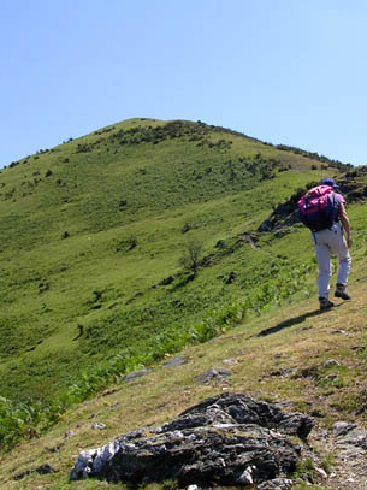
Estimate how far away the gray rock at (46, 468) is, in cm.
709.6
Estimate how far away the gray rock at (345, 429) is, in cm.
616.8
